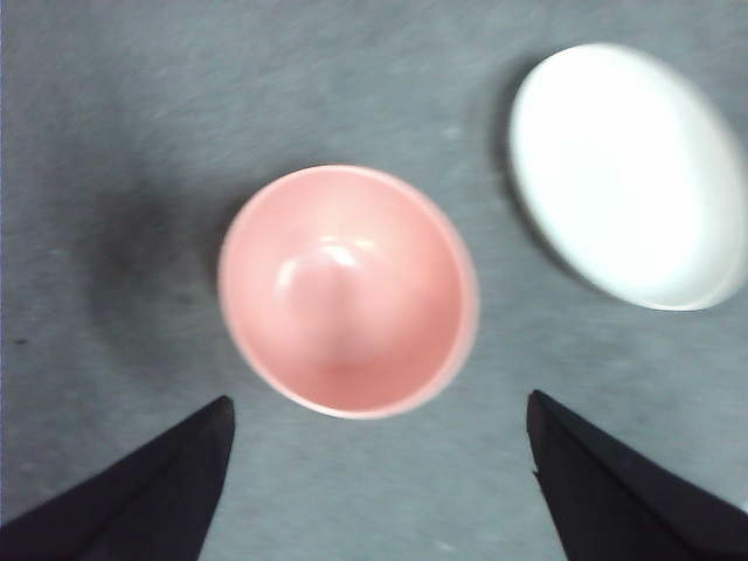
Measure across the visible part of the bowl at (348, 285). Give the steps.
Real size ≈ 12.2 cm
Edge pixels: (348, 165), (348, 417)
Size in the image = 417 - 165 = 252 px
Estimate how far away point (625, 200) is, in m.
0.39
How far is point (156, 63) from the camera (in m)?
0.30
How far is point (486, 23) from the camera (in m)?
0.40
